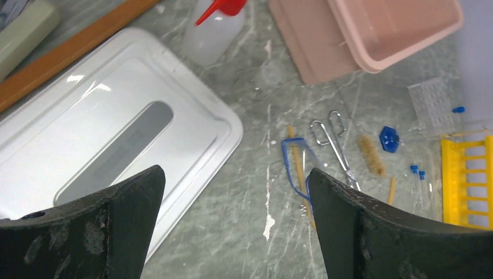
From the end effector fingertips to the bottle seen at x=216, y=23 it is 197 mm.
